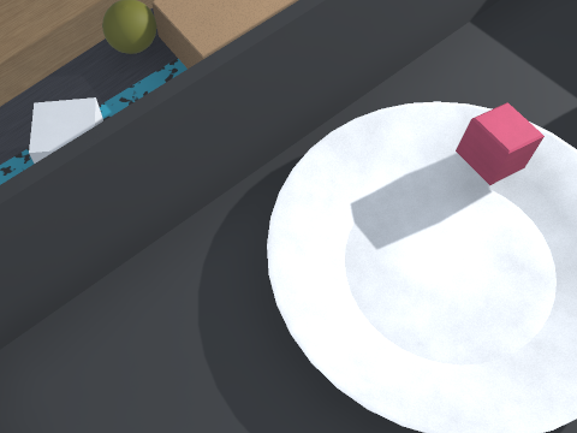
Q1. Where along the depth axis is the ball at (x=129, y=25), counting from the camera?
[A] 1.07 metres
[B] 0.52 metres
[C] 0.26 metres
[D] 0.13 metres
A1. B

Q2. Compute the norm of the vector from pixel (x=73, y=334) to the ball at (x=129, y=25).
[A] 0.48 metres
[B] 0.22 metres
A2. B

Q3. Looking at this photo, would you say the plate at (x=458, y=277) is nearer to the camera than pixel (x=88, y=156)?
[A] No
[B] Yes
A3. A

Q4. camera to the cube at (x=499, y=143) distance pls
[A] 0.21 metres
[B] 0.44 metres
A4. B

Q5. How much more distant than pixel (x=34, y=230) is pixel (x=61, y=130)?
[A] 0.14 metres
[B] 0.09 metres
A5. B

